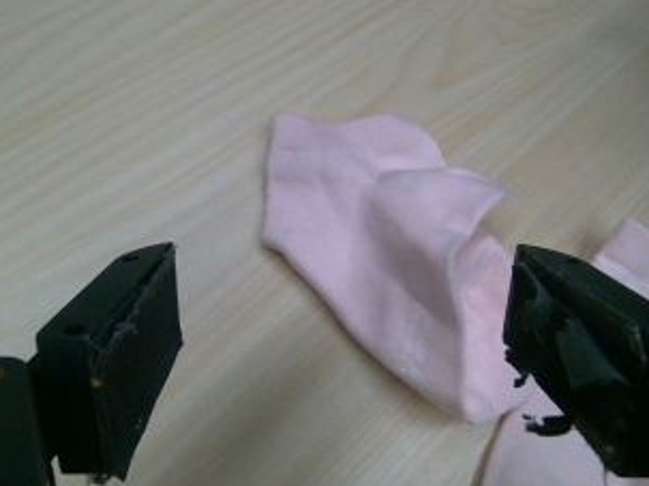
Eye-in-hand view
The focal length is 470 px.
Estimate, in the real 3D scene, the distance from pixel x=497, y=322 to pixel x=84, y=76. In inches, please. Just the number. 7.9
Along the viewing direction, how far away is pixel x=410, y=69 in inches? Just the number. 9.4
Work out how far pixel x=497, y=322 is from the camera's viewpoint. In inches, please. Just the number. 7.2
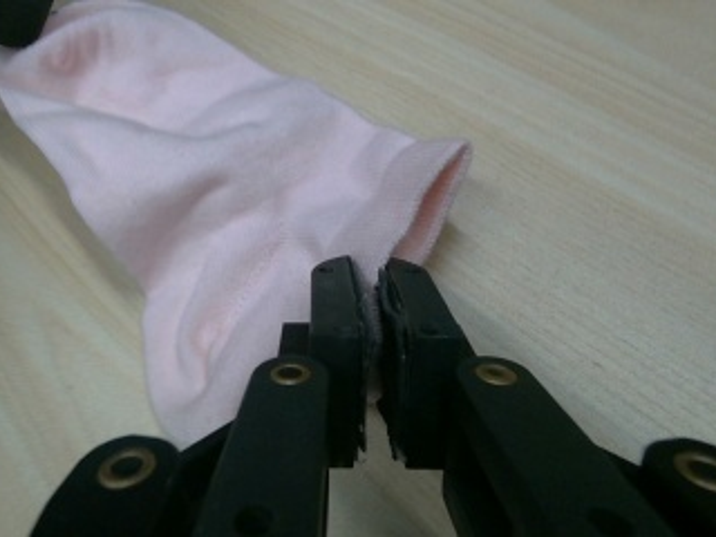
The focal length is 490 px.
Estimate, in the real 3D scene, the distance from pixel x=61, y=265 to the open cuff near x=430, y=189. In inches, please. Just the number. 4.4
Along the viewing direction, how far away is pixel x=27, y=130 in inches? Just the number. 5.7
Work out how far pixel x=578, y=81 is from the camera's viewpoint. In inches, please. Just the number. 5.6
